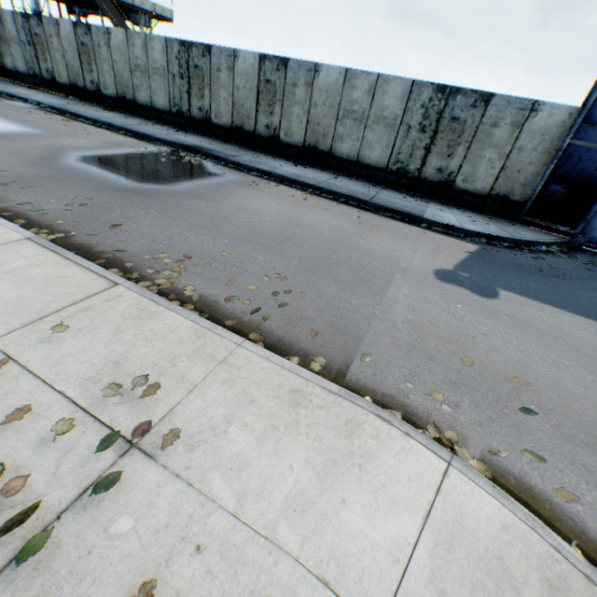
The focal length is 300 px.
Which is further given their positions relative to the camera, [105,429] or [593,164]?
[593,164]

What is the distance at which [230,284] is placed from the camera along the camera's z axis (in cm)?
463

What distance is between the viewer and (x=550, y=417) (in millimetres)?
3502

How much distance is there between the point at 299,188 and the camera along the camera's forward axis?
10.0 metres

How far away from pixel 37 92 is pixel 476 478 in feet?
81.5

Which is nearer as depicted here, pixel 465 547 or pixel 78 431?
pixel 465 547

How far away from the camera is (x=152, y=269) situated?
4621 mm

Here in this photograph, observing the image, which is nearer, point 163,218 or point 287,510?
point 287,510

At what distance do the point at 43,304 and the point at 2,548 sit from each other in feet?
7.91

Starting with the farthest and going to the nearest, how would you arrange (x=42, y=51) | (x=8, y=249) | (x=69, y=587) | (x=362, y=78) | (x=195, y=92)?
(x=42, y=51)
(x=195, y=92)
(x=362, y=78)
(x=8, y=249)
(x=69, y=587)

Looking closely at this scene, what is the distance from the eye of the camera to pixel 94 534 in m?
1.81

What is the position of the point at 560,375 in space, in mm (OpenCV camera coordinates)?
(3664, 1078, 4180)

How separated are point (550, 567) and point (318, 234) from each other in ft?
19.9

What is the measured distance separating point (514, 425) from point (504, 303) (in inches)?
123

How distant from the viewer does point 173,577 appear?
1720 mm

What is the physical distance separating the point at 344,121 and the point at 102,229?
9825mm

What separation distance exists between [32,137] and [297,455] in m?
12.9

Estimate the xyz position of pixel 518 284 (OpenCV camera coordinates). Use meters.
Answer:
(4.83, -0.32, 6.57)

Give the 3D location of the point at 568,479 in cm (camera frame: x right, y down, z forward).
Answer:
(260, 175, 288)

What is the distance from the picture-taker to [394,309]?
15.9 ft

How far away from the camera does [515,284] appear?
650 centimetres

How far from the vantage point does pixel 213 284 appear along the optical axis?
457 centimetres

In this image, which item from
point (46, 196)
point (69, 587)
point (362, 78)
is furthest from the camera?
point (362, 78)
